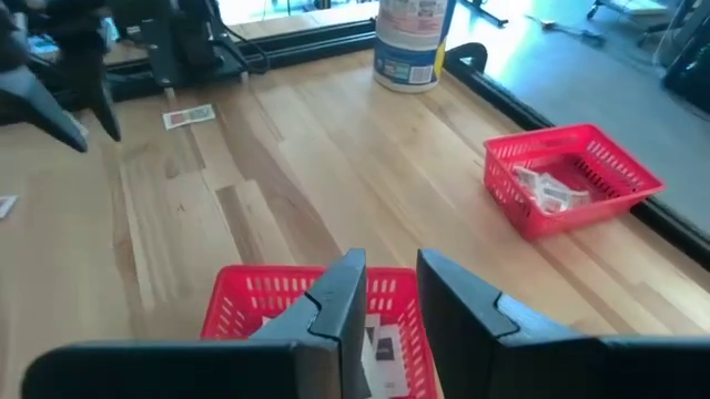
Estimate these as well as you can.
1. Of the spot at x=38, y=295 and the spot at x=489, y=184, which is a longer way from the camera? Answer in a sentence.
The spot at x=489, y=184 is the more distant one.
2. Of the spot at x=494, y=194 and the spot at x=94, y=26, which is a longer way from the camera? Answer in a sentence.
The spot at x=494, y=194 is the more distant one.
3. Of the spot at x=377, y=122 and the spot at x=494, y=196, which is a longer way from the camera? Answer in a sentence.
The spot at x=377, y=122 is the more distant one.
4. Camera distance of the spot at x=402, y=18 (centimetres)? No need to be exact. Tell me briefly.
Approximately 47 cm.
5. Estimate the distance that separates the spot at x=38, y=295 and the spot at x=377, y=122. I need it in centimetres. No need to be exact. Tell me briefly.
~40 cm
